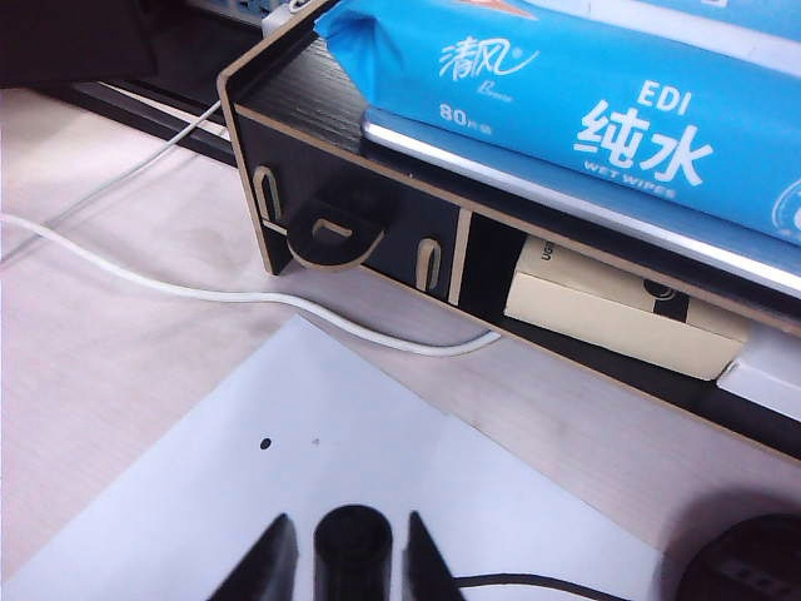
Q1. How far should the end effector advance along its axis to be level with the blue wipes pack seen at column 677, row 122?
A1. About 0.101 metres, forward only.

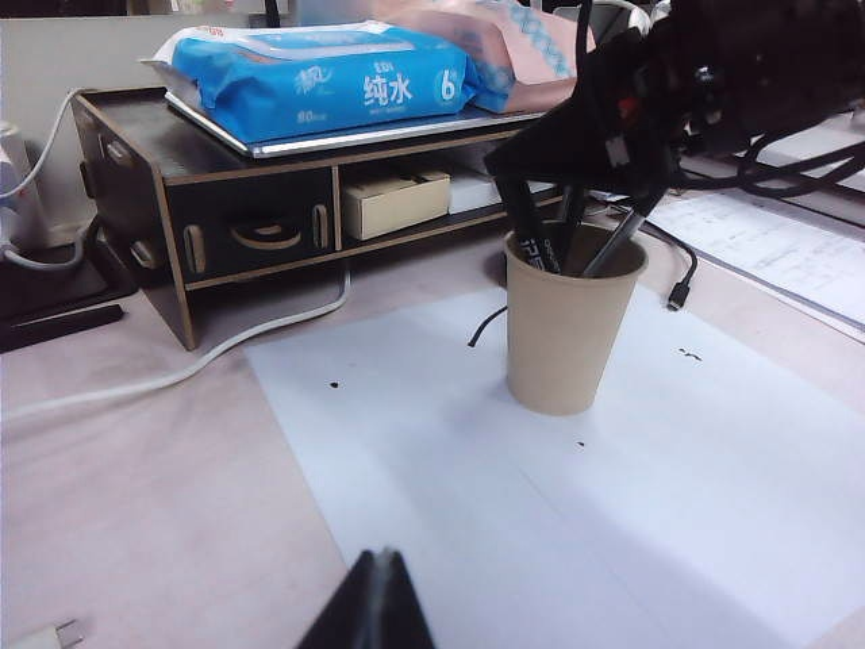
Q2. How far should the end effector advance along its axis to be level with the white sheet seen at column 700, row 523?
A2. About 0.146 metres, forward only.

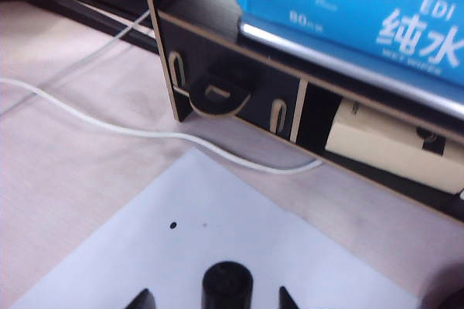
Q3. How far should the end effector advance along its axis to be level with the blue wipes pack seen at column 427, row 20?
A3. About 0.102 metres, forward only.

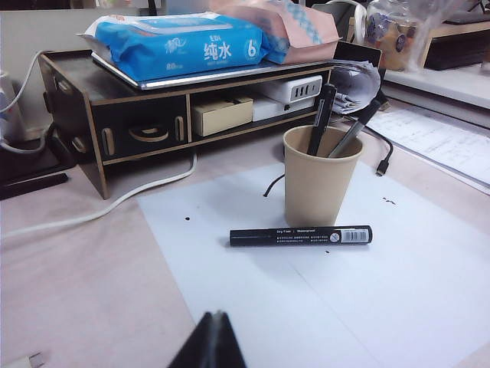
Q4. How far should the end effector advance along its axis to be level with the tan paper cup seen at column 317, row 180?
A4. About 0.210 metres, forward only.

